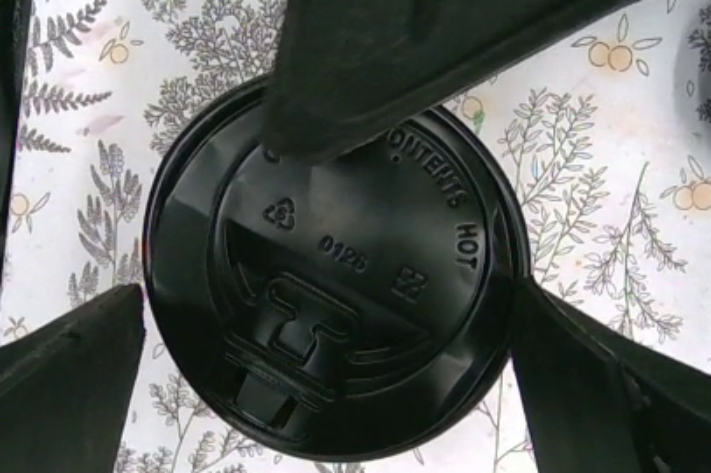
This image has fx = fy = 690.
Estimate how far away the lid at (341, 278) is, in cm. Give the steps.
Real size ≈ 7.9 cm
Endpoints: (146, 247), (513, 306)
Apparent size = √((513 − 146)² + (306 − 247)²) = 372 px
Depth = focal length × real size ÷ apparent size = 690 × 7.9 ÷ 372 = 14.7 cm
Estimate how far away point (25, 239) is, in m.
0.277
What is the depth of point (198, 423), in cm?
27.6
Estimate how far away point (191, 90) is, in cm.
27.0
